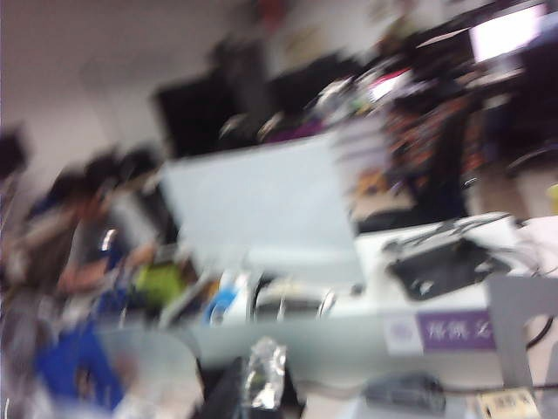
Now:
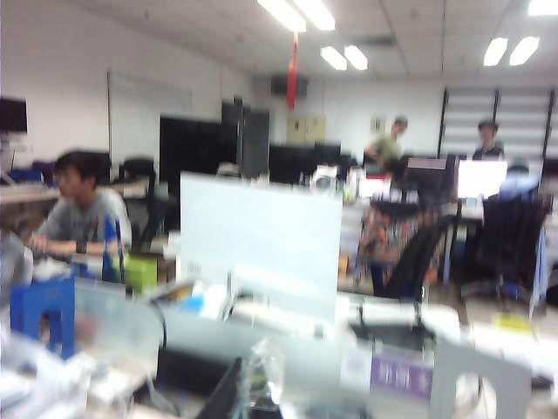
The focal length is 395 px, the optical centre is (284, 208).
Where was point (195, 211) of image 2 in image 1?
[197, 203]
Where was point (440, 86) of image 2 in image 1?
out of view
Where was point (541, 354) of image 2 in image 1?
out of view
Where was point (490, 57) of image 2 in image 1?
out of view
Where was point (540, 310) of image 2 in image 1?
out of view
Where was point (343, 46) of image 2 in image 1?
out of view
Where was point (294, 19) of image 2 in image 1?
out of view
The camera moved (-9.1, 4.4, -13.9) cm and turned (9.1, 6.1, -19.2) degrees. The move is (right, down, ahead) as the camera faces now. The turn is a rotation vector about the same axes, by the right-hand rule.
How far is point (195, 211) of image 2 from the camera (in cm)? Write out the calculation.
In image 1: (197, 203)
Lens distortion: small
Corrected for the turn = (197, 203) rotated by (-9.1, -6.1, 19.2) degrees = (148, 229)
Disparity in x = 148 − 195 = -47 px
Pixels from centre = 148 − 284 = -136 px
Depth = (focal length × move right − pixels from centre × move ahead) / disparity = (395 × (-9.1) − (-136) × (-13.9)) / (-47) = (-3594.5 − 1890.4) / (-47) = -5484.9 / (-47) = 116.7 cm
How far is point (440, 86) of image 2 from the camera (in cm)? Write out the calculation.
In image 1: out of view, so can't triangulate
Depth ≈ 652.3 cm
